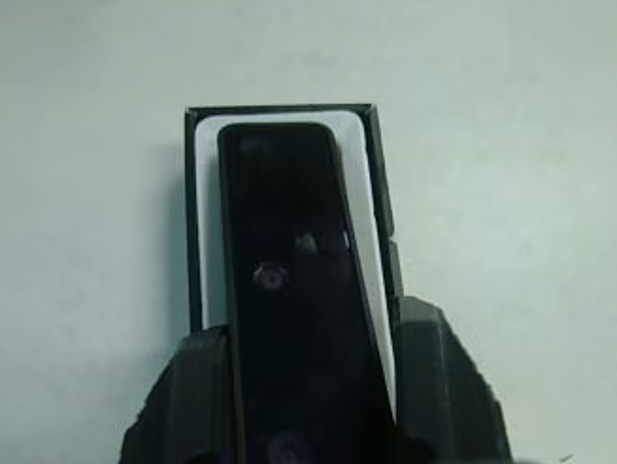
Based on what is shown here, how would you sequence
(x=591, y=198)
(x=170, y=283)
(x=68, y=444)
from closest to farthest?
1. (x=68, y=444)
2. (x=170, y=283)
3. (x=591, y=198)

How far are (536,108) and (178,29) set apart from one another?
11.6cm

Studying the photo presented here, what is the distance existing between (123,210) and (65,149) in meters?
0.026

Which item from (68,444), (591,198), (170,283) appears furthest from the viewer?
(591,198)

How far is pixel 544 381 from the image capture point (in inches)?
5.85

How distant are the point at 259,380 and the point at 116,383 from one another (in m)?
0.054

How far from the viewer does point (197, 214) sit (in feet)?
0.442

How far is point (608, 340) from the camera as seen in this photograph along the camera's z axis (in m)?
0.156

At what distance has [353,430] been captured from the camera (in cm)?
9.6

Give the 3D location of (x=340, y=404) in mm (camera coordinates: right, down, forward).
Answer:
(6, 31, 98)

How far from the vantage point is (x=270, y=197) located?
128 mm

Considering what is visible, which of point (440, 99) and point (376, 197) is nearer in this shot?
point (376, 197)

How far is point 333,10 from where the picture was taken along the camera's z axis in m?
0.200

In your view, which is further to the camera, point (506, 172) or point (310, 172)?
point (506, 172)

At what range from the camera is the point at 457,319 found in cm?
15.5

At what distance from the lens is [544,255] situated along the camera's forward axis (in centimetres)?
16.7

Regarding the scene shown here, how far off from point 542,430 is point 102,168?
0.141 meters

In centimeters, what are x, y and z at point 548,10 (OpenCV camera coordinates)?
(8.3, -7.5, 21.2)

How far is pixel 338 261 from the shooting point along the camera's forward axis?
118 millimetres

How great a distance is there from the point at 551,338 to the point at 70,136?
148mm

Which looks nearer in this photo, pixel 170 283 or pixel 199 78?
pixel 170 283

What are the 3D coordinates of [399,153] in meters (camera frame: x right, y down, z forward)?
(0.028, -0.023, 0.178)

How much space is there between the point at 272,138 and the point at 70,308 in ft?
0.222
